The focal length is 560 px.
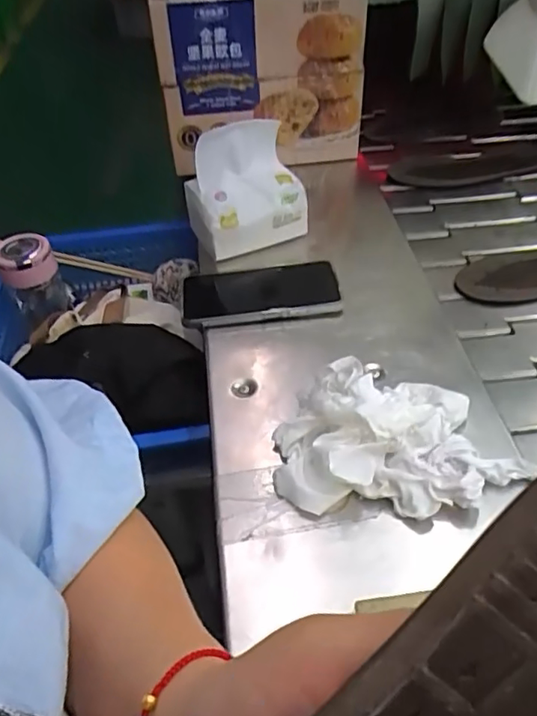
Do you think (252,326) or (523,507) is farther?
(252,326)

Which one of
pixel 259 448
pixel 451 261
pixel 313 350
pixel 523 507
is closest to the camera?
pixel 523 507

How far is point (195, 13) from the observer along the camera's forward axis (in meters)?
0.658

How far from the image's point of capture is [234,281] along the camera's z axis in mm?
633

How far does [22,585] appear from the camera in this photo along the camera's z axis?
219 mm

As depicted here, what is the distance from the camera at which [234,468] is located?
17.99 inches

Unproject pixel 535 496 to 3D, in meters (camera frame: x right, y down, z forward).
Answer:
(0.052, 0.027, 0.109)

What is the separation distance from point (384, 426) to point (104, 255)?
56.4cm

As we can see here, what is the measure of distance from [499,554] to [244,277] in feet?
1.776

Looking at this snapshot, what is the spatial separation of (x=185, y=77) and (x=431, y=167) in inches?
16.06

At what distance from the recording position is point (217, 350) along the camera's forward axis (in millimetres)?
561

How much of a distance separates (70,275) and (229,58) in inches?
14.69

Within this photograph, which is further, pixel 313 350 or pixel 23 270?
pixel 23 270

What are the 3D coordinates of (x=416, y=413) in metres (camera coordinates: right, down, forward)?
(0.118, 0.044, 0.449)

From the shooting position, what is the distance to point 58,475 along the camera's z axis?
0.279 meters

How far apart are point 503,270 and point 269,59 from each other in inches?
18.45

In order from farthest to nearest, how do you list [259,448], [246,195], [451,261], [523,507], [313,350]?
1. [451,261]
2. [246,195]
3. [313,350]
4. [259,448]
5. [523,507]

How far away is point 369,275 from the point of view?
0.651 meters

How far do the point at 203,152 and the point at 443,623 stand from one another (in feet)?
1.965

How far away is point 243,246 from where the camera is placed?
25.50 inches

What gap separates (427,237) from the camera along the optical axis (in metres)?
0.771

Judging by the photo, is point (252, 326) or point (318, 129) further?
point (318, 129)

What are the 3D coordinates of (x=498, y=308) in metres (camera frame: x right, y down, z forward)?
(0.266, -0.058, 0.653)
